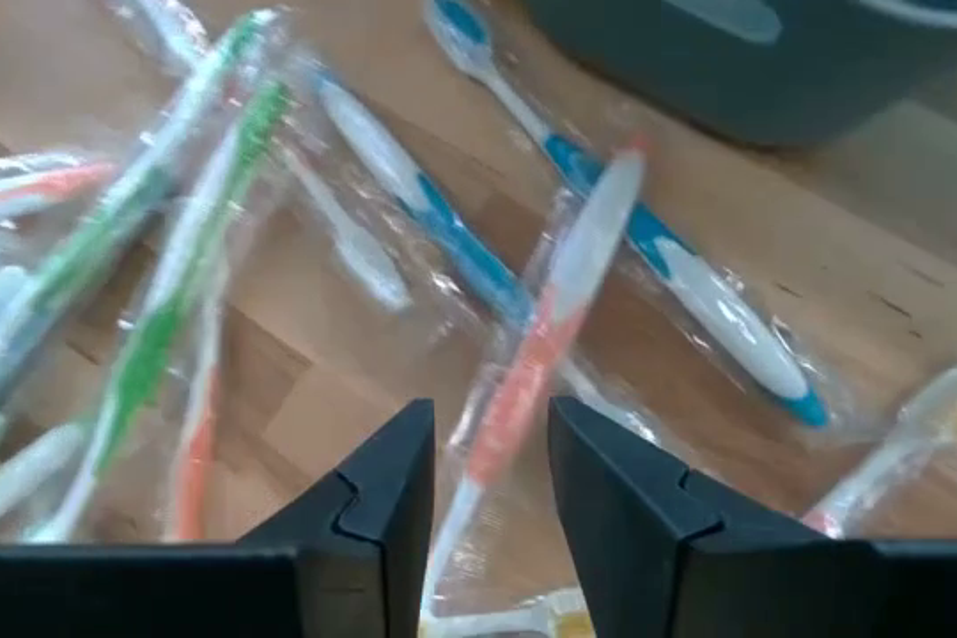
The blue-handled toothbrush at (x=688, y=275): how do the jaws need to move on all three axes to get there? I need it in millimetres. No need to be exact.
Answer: The fingertips need to go 62 mm right, 8 mm up and 69 mm forward.
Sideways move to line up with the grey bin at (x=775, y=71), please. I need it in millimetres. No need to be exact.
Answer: 72 mm right or so.
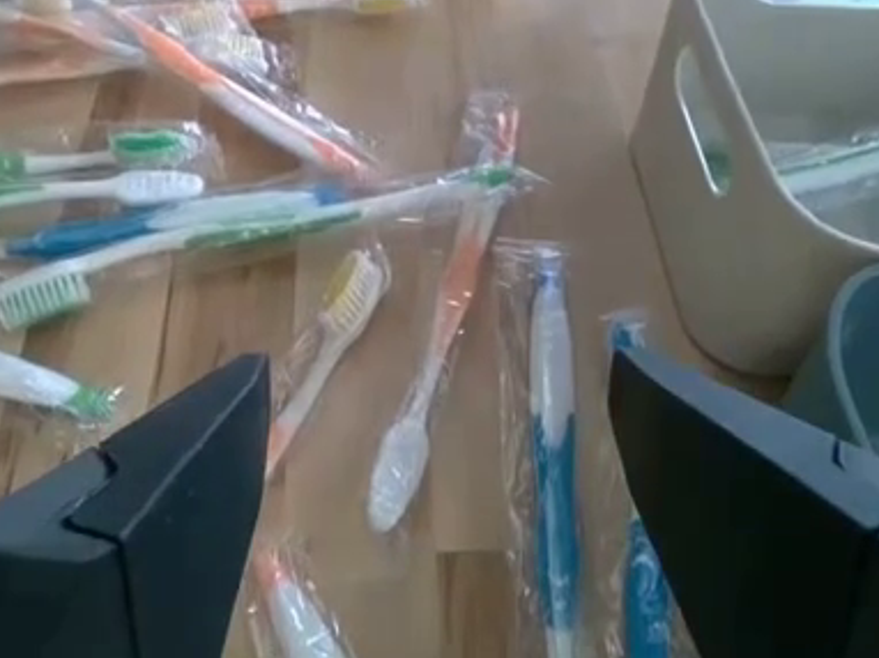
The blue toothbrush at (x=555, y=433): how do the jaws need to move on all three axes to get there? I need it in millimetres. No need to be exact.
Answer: The fingertips need to go 42 mm right, 77 mm down and 98 mm forward.
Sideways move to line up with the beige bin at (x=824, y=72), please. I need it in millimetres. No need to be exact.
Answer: 170 mm right or so.
